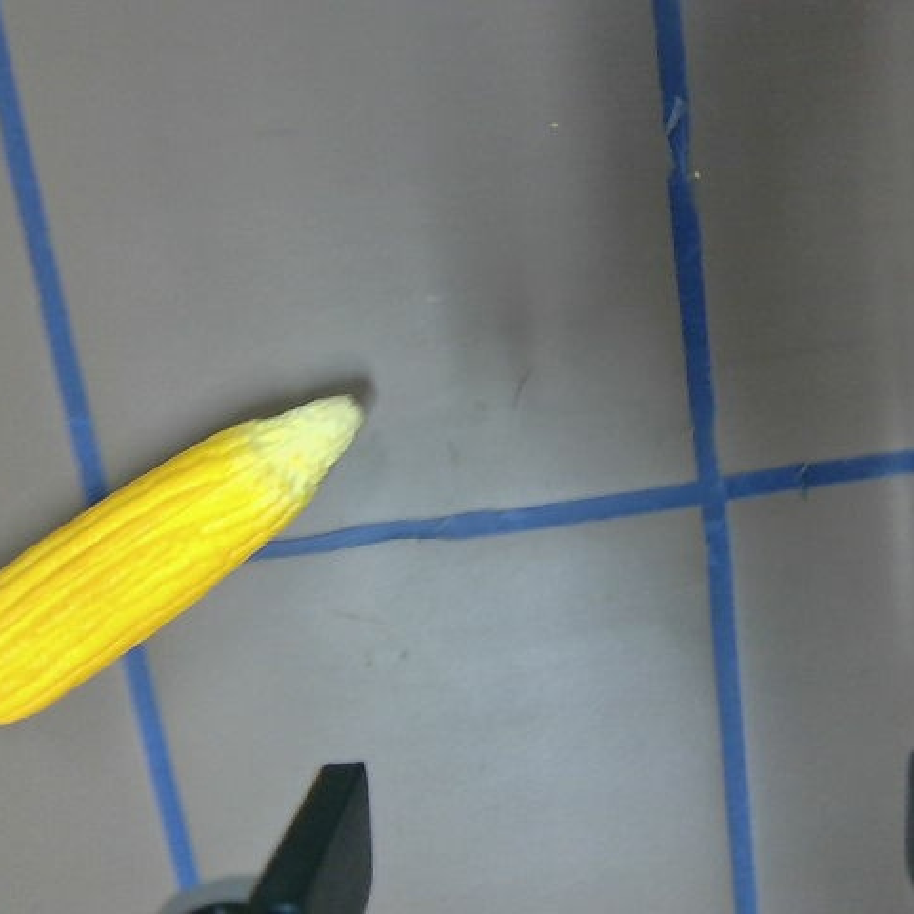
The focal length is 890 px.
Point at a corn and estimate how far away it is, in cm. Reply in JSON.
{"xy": [90, 591], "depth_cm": 32.8}
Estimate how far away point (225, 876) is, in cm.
40.9
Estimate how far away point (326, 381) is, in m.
0.350
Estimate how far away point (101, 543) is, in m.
0.324
